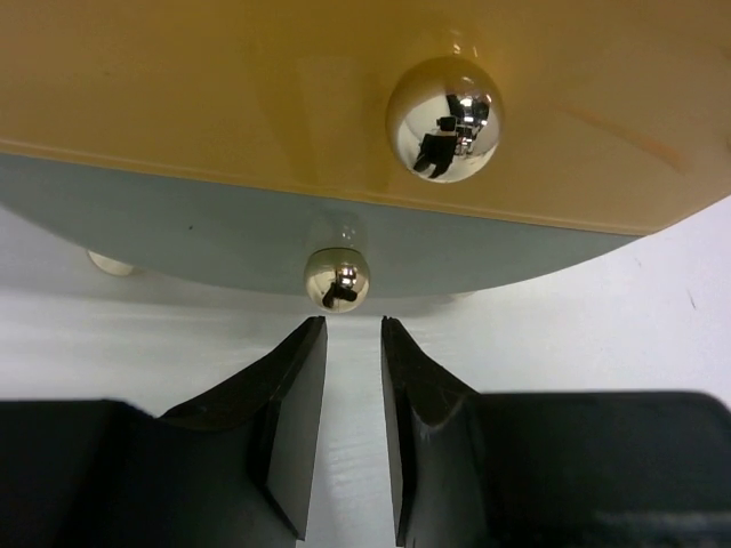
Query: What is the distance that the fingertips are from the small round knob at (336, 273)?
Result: 19 mm.
